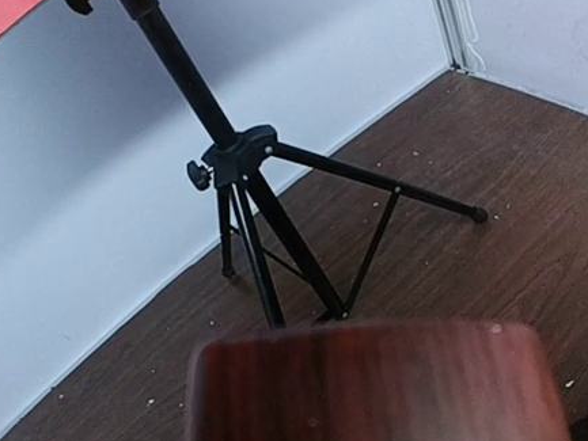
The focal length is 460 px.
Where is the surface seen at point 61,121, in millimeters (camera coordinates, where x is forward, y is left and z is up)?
(566, 318, 138)

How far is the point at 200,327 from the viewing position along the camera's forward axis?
62.0cm

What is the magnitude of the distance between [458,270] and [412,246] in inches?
2.91

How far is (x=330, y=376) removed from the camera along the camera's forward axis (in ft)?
0.185

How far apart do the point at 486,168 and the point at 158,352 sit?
532mm

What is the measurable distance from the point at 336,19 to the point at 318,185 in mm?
273

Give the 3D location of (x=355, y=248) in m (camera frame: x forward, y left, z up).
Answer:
(0.594, -0.080, -0.037)

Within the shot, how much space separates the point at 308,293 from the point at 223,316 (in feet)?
0.423

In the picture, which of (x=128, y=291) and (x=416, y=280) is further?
(x=128, y=291)

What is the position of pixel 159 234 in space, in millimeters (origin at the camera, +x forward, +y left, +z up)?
(703, 212, -19)

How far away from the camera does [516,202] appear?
0.529 m

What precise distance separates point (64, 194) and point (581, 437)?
655mm

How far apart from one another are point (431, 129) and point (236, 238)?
353 mm

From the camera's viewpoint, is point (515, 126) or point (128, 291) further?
point (128, 291)

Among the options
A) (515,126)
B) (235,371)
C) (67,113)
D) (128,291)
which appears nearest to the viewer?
(235,371)

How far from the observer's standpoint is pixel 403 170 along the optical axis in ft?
2.168

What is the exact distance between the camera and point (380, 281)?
54.0cm

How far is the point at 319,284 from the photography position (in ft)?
1.542

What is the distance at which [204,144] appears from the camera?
0.681 m

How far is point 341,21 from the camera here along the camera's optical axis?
27.48 inches

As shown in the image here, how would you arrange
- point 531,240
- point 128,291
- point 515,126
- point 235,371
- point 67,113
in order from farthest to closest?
point 128,291
point 515,126
point 67,113
point 531,240
point 235,371

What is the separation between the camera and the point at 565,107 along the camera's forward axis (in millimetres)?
607

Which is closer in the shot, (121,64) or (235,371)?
(235,371)
